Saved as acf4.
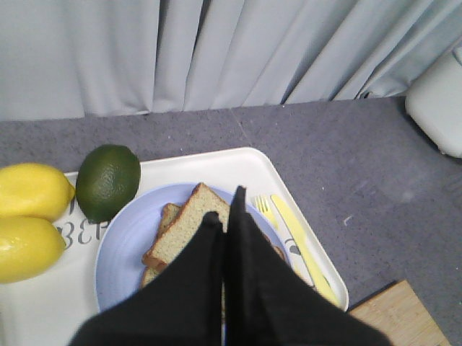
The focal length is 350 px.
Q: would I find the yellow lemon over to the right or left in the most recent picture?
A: Left.
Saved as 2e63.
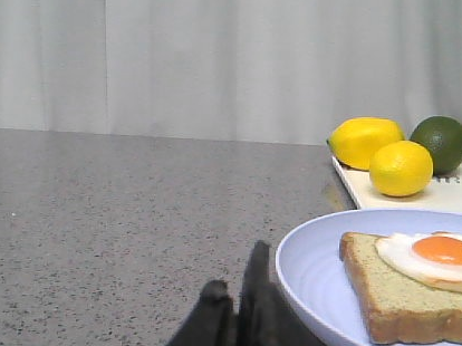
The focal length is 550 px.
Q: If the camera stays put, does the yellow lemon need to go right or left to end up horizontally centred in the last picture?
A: Left.
